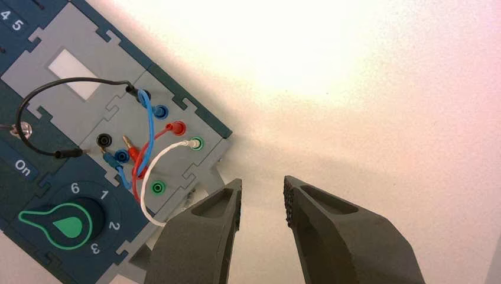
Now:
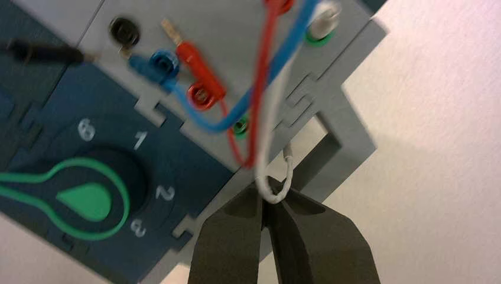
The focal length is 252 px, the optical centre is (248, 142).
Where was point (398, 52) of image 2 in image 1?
[264, 134]
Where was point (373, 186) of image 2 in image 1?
[266, 220]
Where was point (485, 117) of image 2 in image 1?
[325, 168]
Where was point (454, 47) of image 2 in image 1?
[295, 129]
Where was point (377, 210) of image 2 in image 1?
[273, 238]
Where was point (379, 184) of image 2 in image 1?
[270, 218]
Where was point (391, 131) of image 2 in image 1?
[270, 181]
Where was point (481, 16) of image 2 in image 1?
[305, 113]
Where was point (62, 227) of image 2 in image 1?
[53, 243]
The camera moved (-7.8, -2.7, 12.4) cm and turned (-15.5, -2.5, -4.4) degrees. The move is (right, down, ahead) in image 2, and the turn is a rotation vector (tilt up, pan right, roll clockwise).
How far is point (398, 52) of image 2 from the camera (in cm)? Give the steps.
In image 1: (264, 134)
Lens distortion: small
Corrected for the turn = (264, 134) rotated by (15.5, 2.5, 4.4) degrees = (279, 65)
Shift in x = 279 − 398 = -119 px
Pixels from centre = 279 − 248 = 31 px
Depth = (focal length × move right − pixels from centre × move ahead) ÷ shift = (252 × (-7.8) − 31 × 12.4) ÷ (-119) = (-1965.6 − 384.4) ÷ (-119) = -2350 ÷ (-119) = 19.7 cm
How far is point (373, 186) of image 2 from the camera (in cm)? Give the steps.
In image 1: (266, 220)
Lens distortion: small
Corrected for the turn = (266, 220) rotated by (15.5, 2.5, 4.4) degrees = (273, 151)
Shift in x = 273 − 373 = -100 px
Pixels from centre = 273 − 248 = 25 px
Depth = (focal length × move right − pixels from centre × move ahead) ÷ shift = (252 × (-7.8) − 25 × 12.4) ÷ (-100) = (-1965.6 − 310) ÷ (-100) = -2275.6 ÷ (-100) = 22.8 cm
